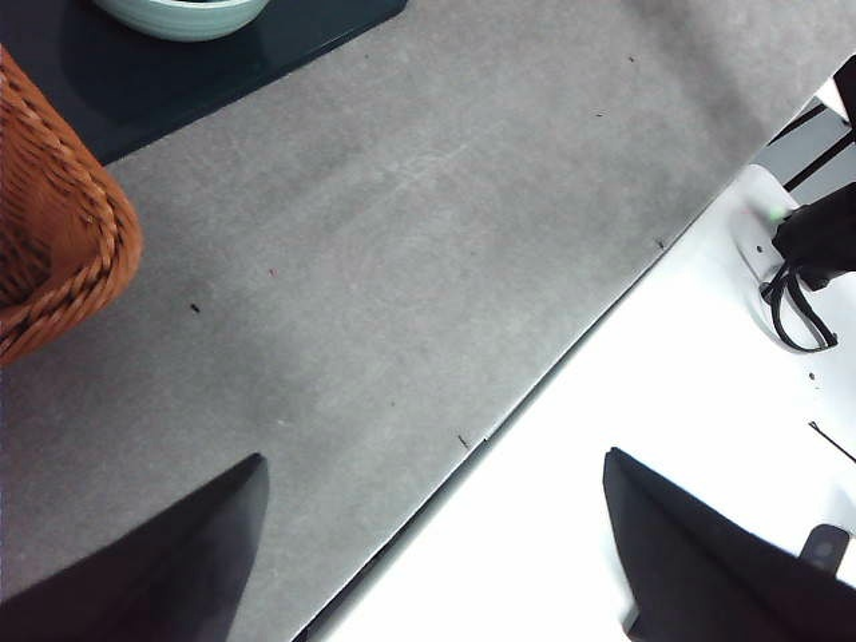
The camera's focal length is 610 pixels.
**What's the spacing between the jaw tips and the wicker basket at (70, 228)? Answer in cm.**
20.9 cm

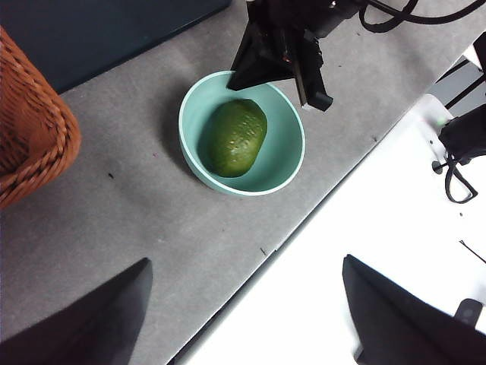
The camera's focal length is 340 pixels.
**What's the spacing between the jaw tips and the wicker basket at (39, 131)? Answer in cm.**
20.9 cm

